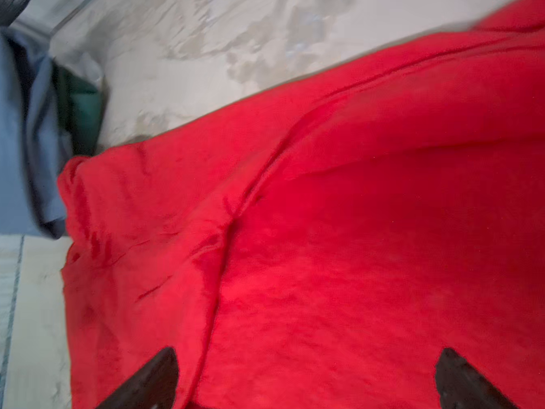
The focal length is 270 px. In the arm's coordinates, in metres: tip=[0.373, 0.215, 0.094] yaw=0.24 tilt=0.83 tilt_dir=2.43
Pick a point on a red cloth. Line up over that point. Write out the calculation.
Red cloth: at (450, 193)
Where the gripper would land: (372, 329)
Gap right in the picture ~ 0.046 m
Gap up in the picture ~ 0.068 m
Picture right, in the arm's axes = (cos(yaw), sin(yaw)) = (cos(0.24), sin(0.24)) = (0.971, 0.238)
Picture up, in the arm's axes = (-sin(yaw), cos(yaw)) = (-0.238, 0.971)
Move = gap right * picture right + gap up * picture up = 0.046 * (0.971, 0.238) + 0.068 * (-0.238, 0.971) = (0.028, 0.077) m
Target = tip + move = (0.373, 0.215) + (0.028, 0.077) = (0.401, 0.292) m
Length of the move = sqrt(0.028**2 + 0.077**2) = 0.082 m
Already lined up (within 0.02 m)? 0.082 >= 0.02, so no
